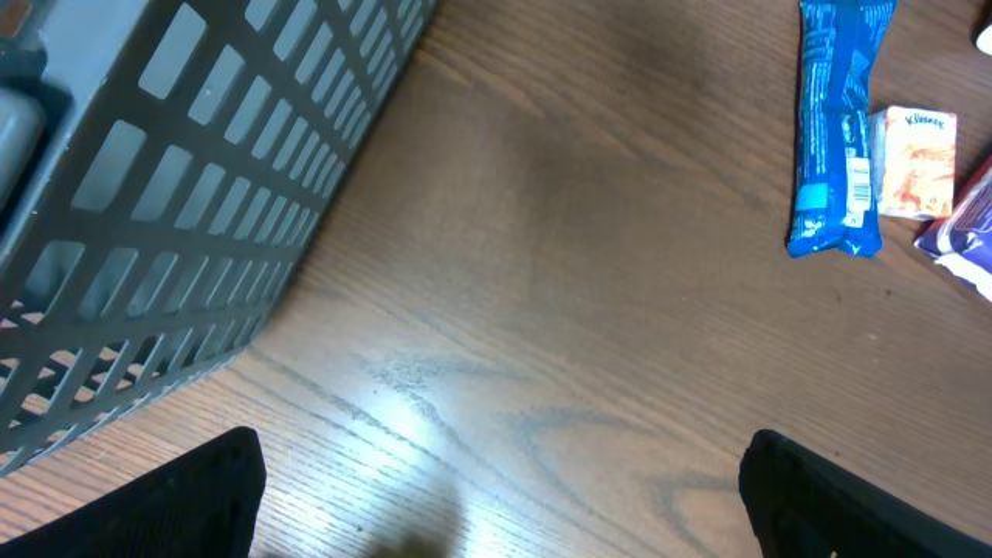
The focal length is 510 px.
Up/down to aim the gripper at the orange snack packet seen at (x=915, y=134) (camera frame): Up.
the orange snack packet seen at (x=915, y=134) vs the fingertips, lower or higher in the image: Higher.
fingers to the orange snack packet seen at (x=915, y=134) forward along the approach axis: 29.2 cm.
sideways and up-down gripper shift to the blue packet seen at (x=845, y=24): Right by 24.9 cm; up by 8.0 cm.
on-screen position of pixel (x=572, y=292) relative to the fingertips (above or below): Above.
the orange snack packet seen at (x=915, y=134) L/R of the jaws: Right.
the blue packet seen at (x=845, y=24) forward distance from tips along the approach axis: 33.3 cm.
